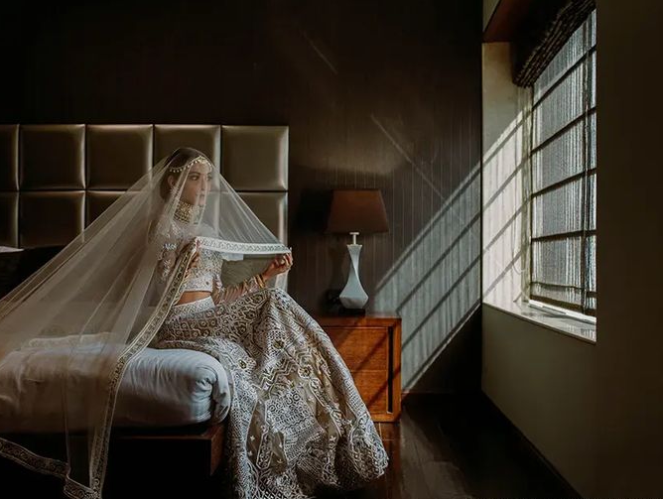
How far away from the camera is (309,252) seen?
415 centimetres

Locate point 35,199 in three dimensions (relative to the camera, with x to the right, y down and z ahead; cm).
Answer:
(-192, -32, 401)

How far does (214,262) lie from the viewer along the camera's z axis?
2941mm

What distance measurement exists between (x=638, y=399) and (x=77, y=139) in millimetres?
3581

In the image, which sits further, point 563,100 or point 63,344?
point 563,100

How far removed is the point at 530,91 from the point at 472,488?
2629mm

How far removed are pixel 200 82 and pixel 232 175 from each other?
26.9 inches

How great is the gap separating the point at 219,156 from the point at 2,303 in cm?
197

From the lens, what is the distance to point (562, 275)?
327 centimetres

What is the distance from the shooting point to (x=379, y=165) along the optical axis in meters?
4.19

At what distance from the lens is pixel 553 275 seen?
11.3ft

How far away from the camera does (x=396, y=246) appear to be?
416 centimetres

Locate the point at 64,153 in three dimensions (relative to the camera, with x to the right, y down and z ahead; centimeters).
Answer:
(-174, -62, 403)

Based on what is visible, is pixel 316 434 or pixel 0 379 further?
pixel 316 434

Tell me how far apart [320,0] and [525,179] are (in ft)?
5.94

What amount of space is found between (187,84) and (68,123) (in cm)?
82

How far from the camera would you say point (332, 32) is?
4.19 m

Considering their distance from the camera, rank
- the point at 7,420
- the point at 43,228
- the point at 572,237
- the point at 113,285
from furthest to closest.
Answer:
the point at 43,228 → the point at 572,237 → the point at 113,285 → the point at 7,420

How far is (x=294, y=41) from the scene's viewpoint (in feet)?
13.7

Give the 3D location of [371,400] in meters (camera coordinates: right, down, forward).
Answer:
(0.23, 0.88, 3.62)

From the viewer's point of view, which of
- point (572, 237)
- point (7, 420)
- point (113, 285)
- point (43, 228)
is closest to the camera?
point (7, 420)

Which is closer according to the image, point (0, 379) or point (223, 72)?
point (0, 379)

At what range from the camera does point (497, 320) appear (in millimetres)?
3724
